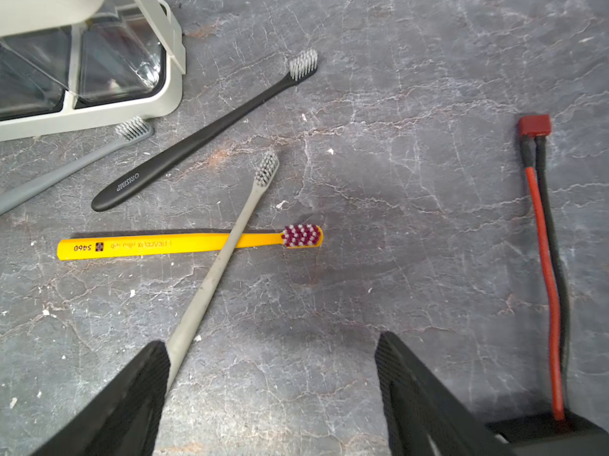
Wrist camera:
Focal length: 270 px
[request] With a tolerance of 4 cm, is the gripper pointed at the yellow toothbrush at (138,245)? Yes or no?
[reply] no
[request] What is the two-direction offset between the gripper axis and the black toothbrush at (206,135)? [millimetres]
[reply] left by 45 mm / up by 46 mm
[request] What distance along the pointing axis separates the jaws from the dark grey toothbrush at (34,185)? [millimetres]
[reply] 122 mm
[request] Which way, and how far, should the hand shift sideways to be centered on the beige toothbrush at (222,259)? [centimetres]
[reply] left by 2.9 cm
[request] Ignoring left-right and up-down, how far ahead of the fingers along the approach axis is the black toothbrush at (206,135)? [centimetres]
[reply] 13.0 cm
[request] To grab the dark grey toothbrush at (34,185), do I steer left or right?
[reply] left
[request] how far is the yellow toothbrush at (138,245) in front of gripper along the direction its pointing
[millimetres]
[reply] 85 mm
